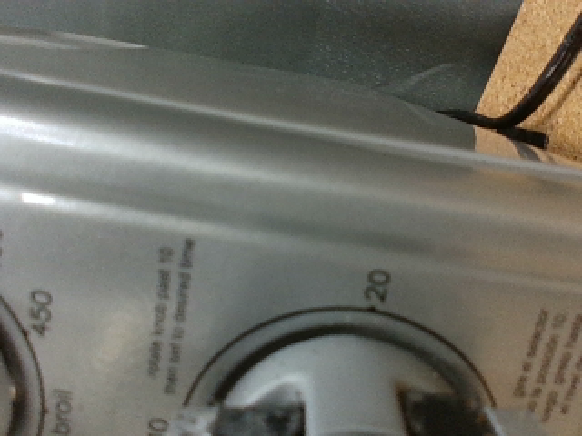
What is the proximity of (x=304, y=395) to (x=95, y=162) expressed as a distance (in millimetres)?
36

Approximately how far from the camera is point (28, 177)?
0.214 feet

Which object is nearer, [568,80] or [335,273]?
[335,273]

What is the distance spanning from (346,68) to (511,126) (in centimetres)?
10.7

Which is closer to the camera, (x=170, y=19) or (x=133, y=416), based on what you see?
(x=133, y=416)

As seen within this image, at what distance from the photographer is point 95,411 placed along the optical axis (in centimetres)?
7.3

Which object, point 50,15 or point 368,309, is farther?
point 50,15

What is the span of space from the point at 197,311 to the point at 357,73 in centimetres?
27.9

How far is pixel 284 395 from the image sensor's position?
0.215 feet

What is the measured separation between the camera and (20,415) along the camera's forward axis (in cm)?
7.4

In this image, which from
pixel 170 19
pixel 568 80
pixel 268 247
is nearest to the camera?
pixel 268 247

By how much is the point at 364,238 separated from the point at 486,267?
15mm

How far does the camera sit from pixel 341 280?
0.067m

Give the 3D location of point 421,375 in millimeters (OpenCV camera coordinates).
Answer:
(15, 20, 69)

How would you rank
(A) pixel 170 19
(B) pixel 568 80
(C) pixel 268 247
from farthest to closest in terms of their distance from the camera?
(A) pixel 170 19 > (B) pixel 568 80 > (C) pixel 268 247

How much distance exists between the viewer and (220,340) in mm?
70

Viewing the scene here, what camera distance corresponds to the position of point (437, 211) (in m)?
0.065

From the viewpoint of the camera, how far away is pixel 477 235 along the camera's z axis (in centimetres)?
6.6

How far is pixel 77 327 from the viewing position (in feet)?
0.229

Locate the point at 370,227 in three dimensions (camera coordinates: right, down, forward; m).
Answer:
(0.008, 0.001, 0.065)

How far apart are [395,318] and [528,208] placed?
0.021 m

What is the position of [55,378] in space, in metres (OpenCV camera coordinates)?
(-0.031, 0.021, 0.072)
